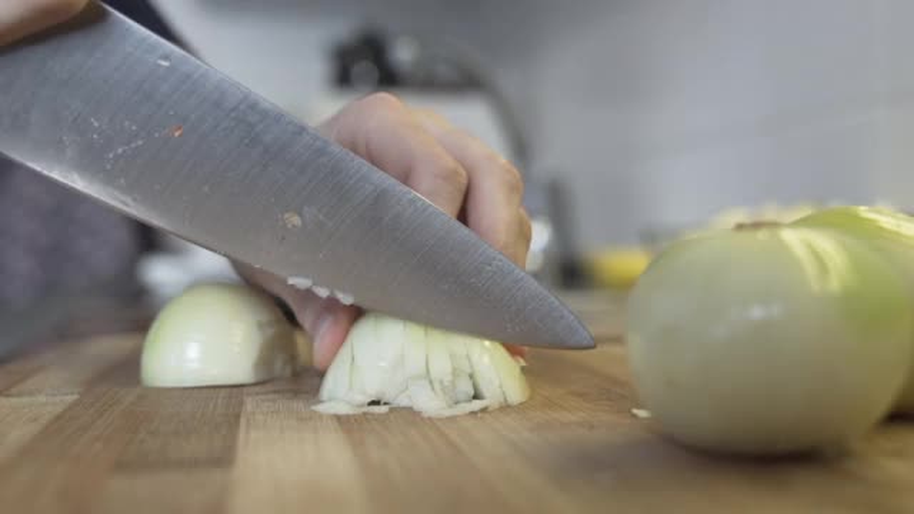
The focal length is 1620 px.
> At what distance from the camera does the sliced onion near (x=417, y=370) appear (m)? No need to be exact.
0.61 m
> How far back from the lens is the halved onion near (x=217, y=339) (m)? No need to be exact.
0.66 m
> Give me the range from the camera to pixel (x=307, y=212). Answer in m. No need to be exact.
0.62 m
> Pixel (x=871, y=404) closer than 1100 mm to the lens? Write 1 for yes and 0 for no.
1
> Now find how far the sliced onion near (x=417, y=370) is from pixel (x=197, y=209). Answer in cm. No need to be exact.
11 cm
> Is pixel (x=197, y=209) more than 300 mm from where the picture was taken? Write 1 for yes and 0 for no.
1
